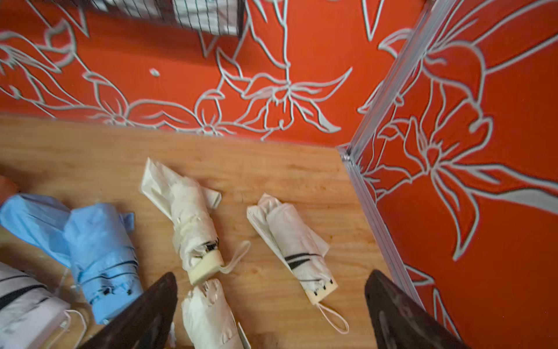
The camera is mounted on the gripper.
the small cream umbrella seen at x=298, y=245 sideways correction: 4 cm right.
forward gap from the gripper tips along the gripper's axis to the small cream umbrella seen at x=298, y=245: 19 cm.
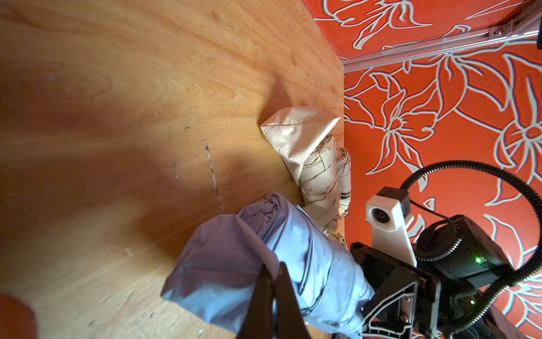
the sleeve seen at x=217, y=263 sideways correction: 3 cm left.
